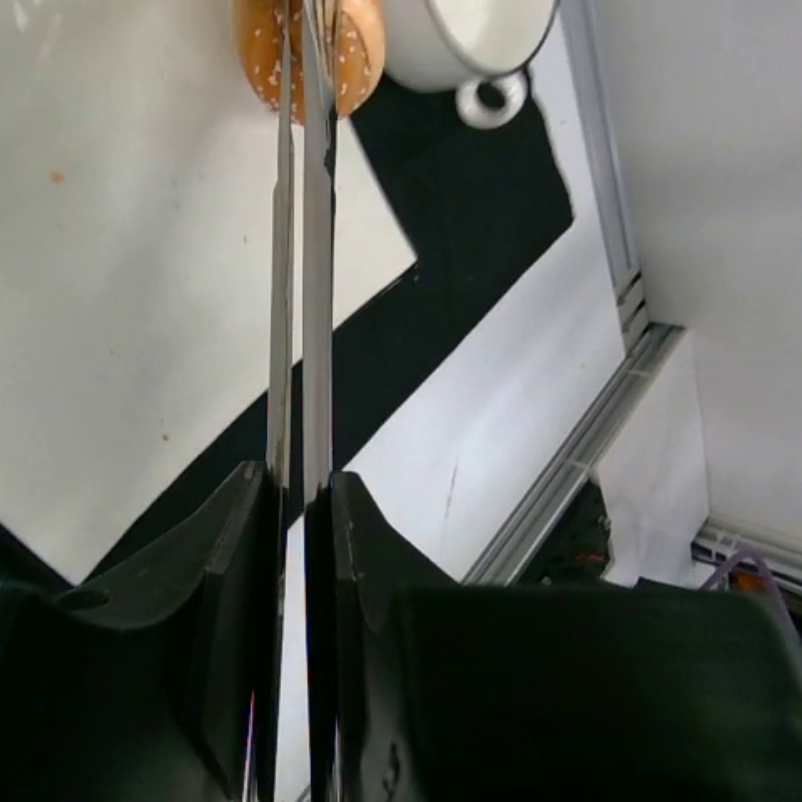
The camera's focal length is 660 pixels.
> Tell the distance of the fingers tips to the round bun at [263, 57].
It's 142 millimeters.
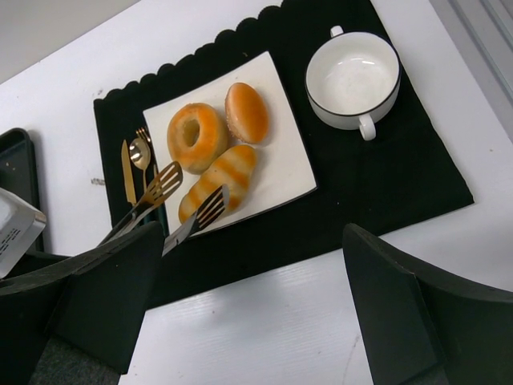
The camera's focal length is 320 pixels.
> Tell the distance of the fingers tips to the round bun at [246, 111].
It's 272 millimeters.
